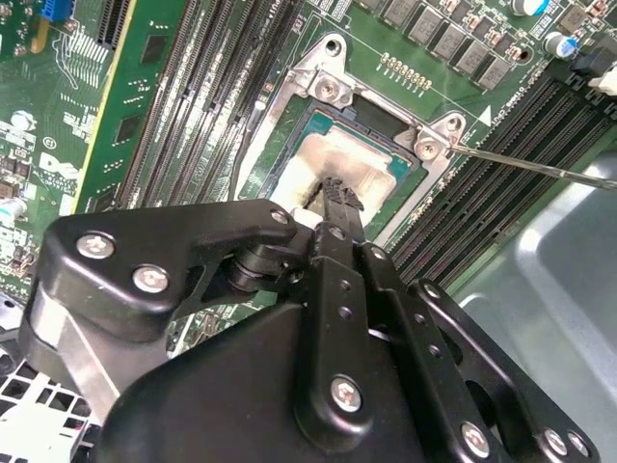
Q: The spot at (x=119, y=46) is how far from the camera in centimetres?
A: 10.4 cm
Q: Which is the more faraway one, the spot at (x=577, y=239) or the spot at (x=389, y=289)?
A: the spot at (x=577, y=239)
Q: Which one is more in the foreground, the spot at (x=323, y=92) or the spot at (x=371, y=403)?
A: the spot at (x=371, y=403)
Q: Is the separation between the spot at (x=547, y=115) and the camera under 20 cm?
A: yes
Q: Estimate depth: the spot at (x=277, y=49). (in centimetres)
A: 13.5 cm
